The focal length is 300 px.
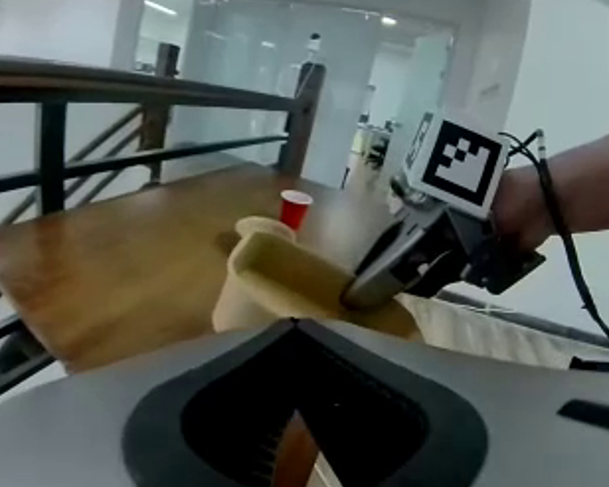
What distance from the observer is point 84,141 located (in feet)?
6.063

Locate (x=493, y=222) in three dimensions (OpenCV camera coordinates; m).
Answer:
(0.147, -0.011, 0.214)

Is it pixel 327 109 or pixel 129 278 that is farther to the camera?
pixel 327 109

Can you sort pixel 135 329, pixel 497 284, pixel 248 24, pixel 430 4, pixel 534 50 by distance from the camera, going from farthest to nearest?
pixel 248 24 → pixel 430 4 → pixel 534 50 → pixel 135 329 → pixel 497 284

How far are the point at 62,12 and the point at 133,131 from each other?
2.191 metres

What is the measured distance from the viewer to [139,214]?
612mm

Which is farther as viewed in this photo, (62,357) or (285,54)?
(285,54)

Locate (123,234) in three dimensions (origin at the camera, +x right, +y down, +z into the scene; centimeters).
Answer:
(-35.0, -0.6, 52.9)

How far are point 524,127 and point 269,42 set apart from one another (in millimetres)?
3241

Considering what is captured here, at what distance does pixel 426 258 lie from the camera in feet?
0.798

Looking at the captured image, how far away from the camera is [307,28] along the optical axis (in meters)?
3.102

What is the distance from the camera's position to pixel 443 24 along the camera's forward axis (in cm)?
262.1

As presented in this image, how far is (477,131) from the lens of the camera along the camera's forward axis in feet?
0.646

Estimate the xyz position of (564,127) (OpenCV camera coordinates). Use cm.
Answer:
(158.8, -60.8, 138.9)

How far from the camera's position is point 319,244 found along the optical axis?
707 millimetres

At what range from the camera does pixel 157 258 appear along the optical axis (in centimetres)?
50.1

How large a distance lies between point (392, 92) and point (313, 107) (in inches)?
87.70

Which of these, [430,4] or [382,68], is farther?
[382,68]

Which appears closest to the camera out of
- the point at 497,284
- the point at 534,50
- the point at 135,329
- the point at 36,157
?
the point at 497,284

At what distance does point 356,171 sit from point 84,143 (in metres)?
3.305

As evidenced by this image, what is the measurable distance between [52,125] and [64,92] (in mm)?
77

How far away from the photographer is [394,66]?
10.748ft

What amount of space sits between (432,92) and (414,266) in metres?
3.685
